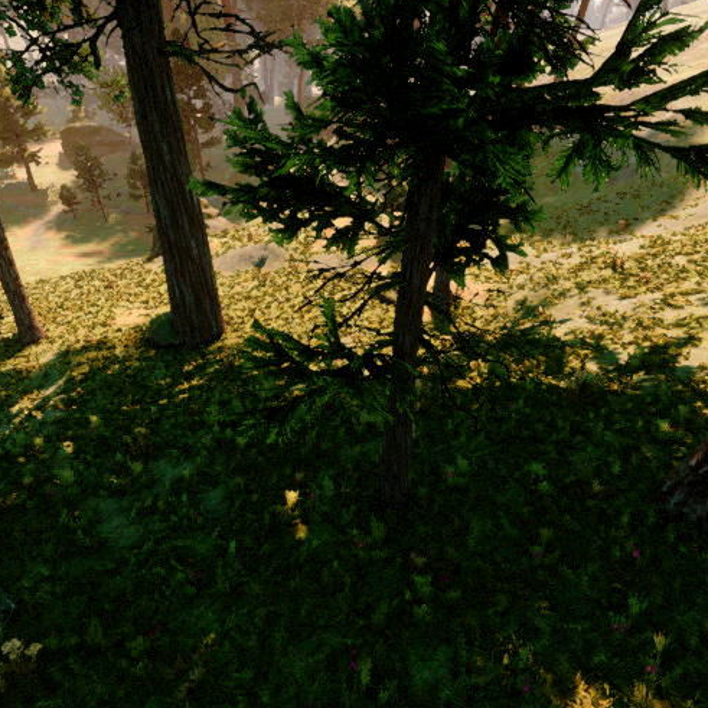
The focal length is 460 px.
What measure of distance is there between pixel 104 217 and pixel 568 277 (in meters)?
44.5

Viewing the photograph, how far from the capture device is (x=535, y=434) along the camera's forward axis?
8277 mm

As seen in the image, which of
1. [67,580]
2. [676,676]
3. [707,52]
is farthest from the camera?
[707,52]

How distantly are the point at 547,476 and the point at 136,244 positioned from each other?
43.2 metres

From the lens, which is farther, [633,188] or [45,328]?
[633,188]

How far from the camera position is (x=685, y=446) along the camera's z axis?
7713 millimetres

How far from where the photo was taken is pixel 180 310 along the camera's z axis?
59.7 ft

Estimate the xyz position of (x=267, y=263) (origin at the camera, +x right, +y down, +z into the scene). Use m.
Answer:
(-4.84, -5.18, 25.80)

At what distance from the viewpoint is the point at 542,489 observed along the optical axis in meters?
6.91

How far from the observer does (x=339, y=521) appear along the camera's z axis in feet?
23.7

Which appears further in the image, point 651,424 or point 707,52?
point 707,52

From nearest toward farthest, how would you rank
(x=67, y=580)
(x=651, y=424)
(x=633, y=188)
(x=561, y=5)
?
(x=67, y=580) → (x=651, y=424) → (x=561, y=5) → (x=633, y=188)

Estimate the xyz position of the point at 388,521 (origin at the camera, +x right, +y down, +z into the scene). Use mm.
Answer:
(530, 2494, 7101)

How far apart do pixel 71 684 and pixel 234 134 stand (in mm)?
6676

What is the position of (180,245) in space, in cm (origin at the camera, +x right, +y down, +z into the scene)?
(-632, -400, 1680)

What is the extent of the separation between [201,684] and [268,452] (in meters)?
4.73

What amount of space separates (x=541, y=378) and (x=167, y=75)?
14429 mm

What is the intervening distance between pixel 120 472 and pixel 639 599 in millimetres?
9348

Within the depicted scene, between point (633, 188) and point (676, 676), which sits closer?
point (676, 676)

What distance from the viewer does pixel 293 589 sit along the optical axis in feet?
20.3

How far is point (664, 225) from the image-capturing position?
22874 mm

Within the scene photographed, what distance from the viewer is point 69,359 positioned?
726 inches

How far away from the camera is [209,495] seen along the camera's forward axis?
8.35 m
